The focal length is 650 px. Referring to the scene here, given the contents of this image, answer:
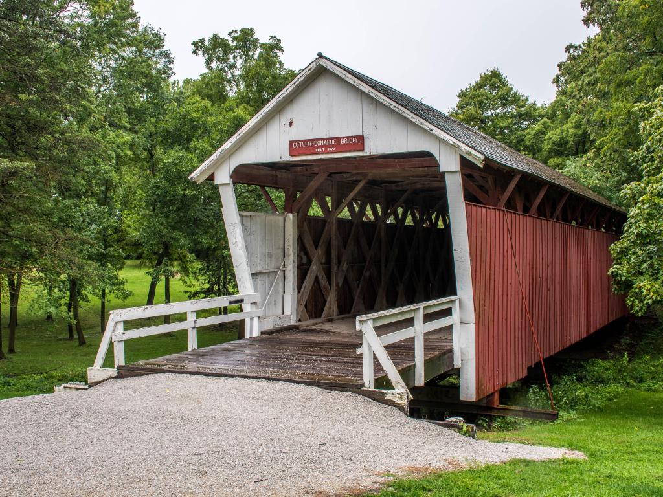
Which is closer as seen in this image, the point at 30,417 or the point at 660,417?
the point at 30,417

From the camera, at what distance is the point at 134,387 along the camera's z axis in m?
7.19

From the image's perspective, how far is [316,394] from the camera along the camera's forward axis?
6695mm

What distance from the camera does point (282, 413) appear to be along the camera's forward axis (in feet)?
20.0

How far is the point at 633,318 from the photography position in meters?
23.2

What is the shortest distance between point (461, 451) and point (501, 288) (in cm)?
456

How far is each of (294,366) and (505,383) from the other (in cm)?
374

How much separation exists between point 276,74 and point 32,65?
14111 millimetres

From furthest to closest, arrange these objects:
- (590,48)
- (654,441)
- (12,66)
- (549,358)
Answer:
(590,48)
(549,358)
(12,66)
(654,441)

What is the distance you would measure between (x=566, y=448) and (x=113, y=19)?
927 inches

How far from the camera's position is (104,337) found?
794cm

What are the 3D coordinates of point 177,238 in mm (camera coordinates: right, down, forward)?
(-4116, -269, 17500)

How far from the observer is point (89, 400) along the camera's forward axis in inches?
267

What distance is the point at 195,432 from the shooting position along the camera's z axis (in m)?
5.54

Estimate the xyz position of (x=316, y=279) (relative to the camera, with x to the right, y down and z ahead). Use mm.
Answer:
(-283, 597, 12680)

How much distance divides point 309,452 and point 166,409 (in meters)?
1.89

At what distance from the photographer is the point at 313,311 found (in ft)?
41.2

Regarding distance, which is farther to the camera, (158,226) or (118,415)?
(158,226)

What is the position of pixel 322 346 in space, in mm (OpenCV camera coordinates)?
(-136, 1417, 9445)

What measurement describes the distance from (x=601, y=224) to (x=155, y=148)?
14829mm

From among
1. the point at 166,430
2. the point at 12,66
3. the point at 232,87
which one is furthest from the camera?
the point at 232,87

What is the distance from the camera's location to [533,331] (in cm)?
1061

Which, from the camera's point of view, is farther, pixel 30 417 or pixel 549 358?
pixel 549 358
